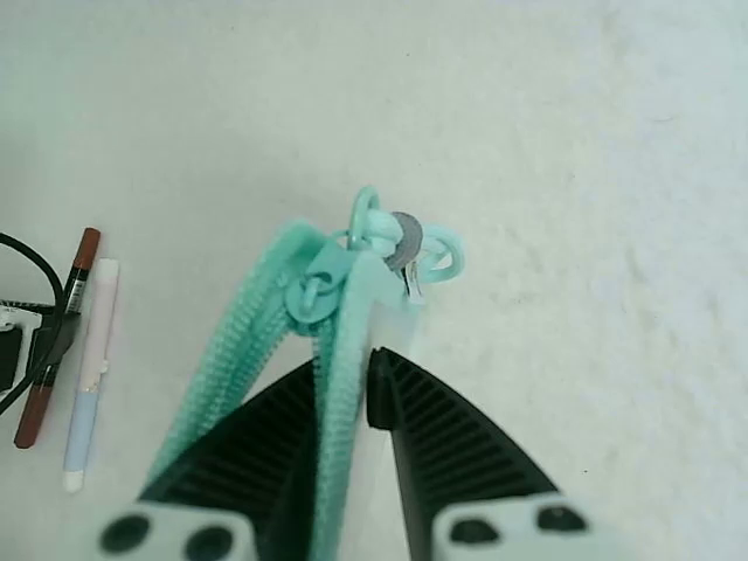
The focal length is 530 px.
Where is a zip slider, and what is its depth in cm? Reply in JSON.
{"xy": [312, 295], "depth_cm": 12.8}
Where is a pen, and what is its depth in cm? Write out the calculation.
Location: (95, 365)
Endpoints: (73, 493), (110, 259)
Span in the image = sqrt((110 - 73)^2 + (493 - 259)^2) = 237 px
Actual span ≈ 13.9 cm
Distance from the camera = focal length * actual span / span in the image = 530 * 13.9 / 237 = 31.1 cm
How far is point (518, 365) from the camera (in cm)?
27.2
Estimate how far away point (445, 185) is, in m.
0.282
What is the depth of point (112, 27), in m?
0.320
